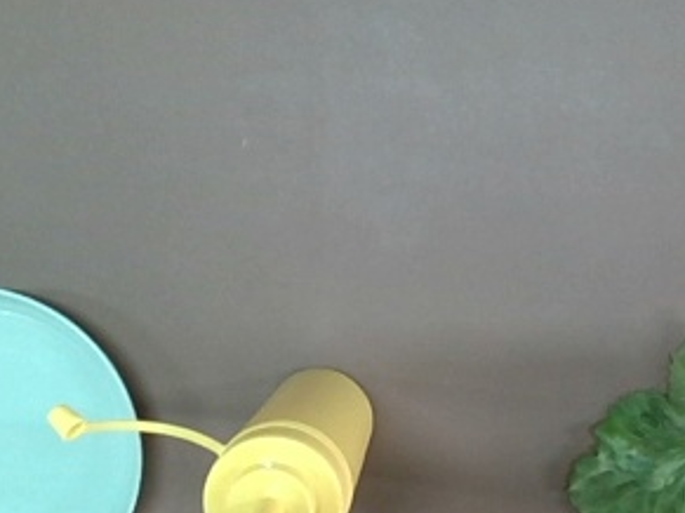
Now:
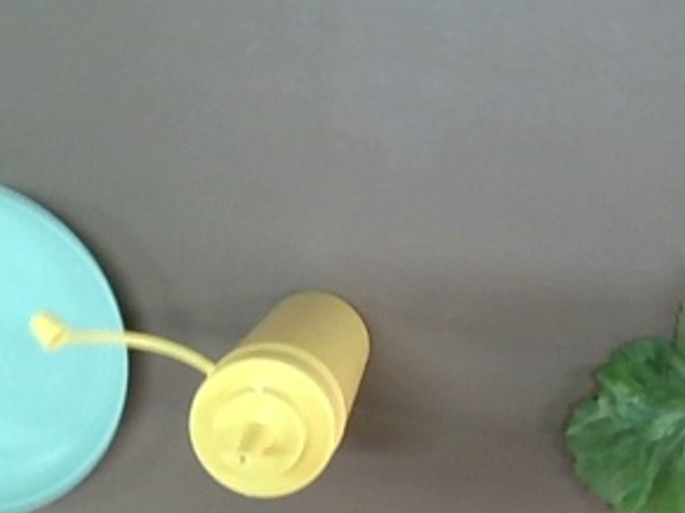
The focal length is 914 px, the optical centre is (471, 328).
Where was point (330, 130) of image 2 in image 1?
[323, 214]
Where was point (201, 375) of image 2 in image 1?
[212, 456]
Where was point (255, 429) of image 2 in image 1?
[266, 504]
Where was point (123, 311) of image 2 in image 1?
[135, 400]
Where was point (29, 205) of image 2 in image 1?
[41, 305]
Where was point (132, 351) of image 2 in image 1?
[146, 438]
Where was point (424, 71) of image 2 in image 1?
[409, 153]
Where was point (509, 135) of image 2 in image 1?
[493, 207]
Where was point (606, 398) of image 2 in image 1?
[605, 453]
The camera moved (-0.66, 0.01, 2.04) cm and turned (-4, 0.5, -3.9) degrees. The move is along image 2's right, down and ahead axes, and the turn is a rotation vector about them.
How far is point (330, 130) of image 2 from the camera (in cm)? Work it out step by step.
Same point in image 1: (323, 214)
Lens distortion: small
Without the rotation = (323, 214) rotated by (4, -0.5, 3.9) degrees = (323, 138)
Shift in y = 138 - 130 = 8 px, too small to triangulate
Depth ≈ 51.3 cm
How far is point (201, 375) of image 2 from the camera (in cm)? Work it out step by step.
Same point in image 1: (212, 456)
Lens distortion: small
Without the rotation = (212, 456) rotated by (4, -0.5, 3.9) degrees = (199, 374)
Shift in x = 199 - 201 = -2 px, too small to triangulate
Depth ≈ 54.2 cm
